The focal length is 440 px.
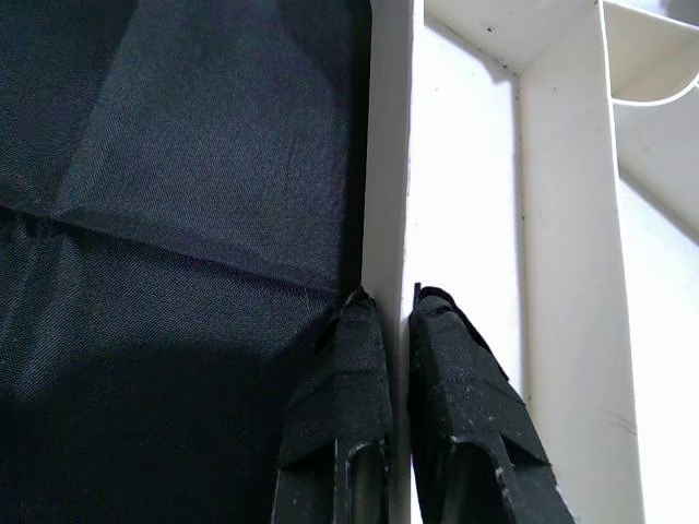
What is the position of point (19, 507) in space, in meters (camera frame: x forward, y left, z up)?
(0.083, 0.062, -0.046)

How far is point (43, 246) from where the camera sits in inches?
3.79

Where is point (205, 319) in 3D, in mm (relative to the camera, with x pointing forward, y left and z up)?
(105, 35, -14)

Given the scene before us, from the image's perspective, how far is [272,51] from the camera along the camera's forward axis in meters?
0.135

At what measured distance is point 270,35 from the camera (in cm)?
13.6

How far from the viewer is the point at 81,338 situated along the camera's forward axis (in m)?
0.095

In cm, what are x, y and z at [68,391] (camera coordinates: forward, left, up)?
(9.1, 5.9, -2.7)

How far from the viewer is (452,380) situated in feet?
0.217

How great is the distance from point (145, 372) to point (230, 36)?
3.85 inches

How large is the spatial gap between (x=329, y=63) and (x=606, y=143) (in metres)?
0.097

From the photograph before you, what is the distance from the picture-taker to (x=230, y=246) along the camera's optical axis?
4.37 inches

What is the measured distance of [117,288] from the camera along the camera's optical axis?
0.100 meters

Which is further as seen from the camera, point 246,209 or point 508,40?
point 508,40

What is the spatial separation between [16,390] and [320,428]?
0.226 ft

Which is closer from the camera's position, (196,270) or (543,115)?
(196,270)

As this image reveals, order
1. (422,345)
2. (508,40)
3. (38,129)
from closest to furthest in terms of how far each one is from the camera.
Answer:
(422,345), (38,129), (508,40)

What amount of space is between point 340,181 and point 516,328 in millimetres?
81

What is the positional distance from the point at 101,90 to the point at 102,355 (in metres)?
0.066

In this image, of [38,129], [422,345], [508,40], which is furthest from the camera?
[508,40]

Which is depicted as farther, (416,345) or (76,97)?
(76,97)

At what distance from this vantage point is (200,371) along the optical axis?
0.102 m

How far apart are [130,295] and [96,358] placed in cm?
1.5

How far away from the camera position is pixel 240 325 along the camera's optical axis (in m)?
0.107
